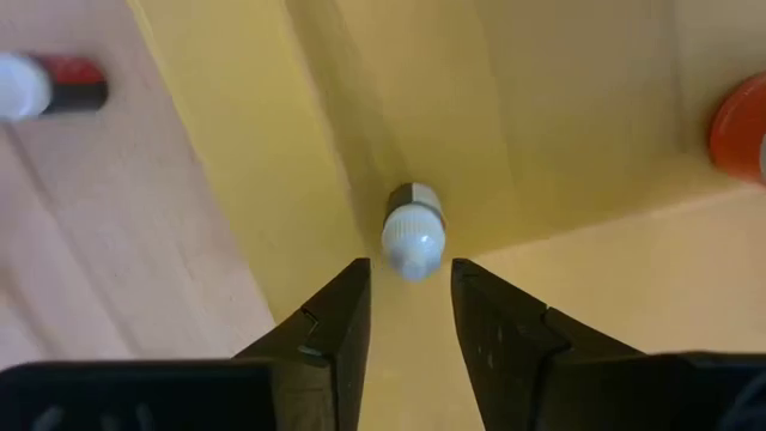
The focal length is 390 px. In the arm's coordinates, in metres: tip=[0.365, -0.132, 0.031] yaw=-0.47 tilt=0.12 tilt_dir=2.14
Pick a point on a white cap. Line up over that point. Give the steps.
White cap: pixel (25, 82)
Where the gripper would land: (417, 278)
Gap right in the image ≈ -0.108 m
Gap up in the image ≈ 0.053 m
Image right, in the arm's axes = (cos(yaw), sin(yaw)) = (cos(-0.47), sin(-0.47)) = (0.892, -0.453)
Image up, in the arm's axes = (-sin(yaw), cos(yaw)) = (0.453, 0.892)
Move = gap right × image right + gap up × image up = -0.108 × (0.892, -0.453) + 0.053 × (0.453, 0.892) = (-0.072, 0.096) m
Goal = tip + move = (0.365, -0.132) + (-0.072, 0.096) = (0.293, -0.036) m
Distance to move = √((-0.072)² + 0.096²) = 0.120 m
Lined up already (within 0.02 m)? 0.120 ≥ 0.02, so no
